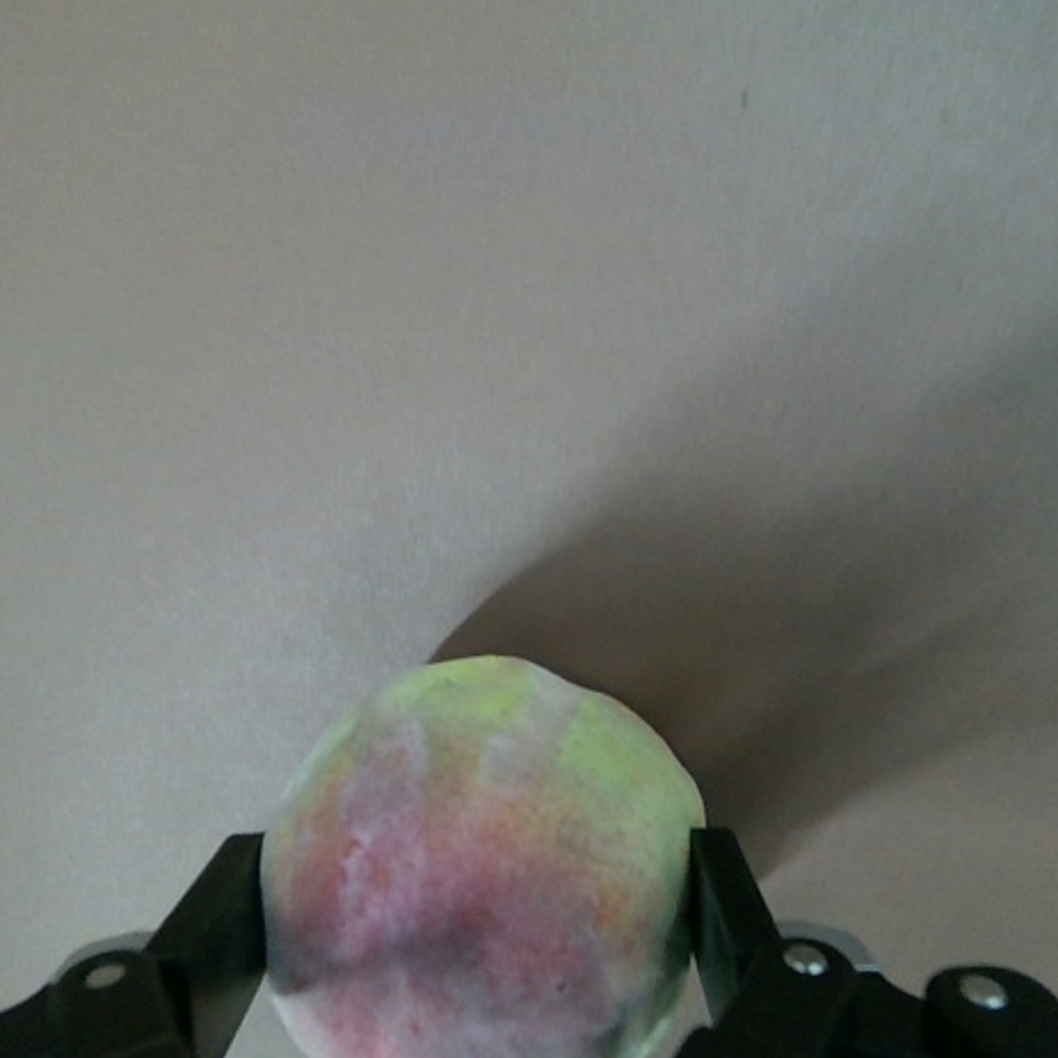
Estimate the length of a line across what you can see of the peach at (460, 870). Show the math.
Actual size ≈ 6.4 cm
Edges: (261, 870), (684, 870)
Apparent size = 684 - 261 = 423 px
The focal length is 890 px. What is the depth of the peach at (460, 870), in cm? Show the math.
Depth = focal length × actual size / apparent size = 890 × 6.4 / 423 = 13.5 cm
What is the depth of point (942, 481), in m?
0.149
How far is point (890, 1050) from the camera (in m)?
0.100
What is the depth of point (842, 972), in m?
0.107
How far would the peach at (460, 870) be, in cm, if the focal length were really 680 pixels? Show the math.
Depth = focal length × actual size / apparent size = 680 × 6.4 / 423 = 10.3 cm
